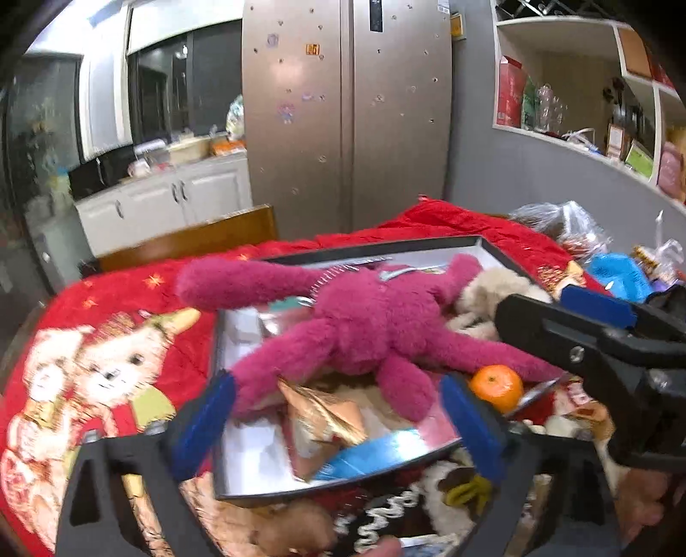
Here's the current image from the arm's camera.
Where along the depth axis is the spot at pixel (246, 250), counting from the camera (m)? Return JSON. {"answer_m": 0.346}
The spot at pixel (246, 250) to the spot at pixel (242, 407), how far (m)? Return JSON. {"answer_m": 0.258}
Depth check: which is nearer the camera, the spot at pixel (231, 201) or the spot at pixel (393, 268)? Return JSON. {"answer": "spot at pixel (393, 268)"}
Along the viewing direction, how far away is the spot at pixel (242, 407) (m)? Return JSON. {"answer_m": 0.133}
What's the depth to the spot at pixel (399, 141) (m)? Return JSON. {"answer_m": 0.975}
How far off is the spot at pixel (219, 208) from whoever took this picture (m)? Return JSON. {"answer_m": 1.384}
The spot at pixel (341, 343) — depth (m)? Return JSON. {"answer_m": 0.150}
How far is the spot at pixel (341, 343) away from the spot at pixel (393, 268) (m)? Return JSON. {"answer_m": 0.076}
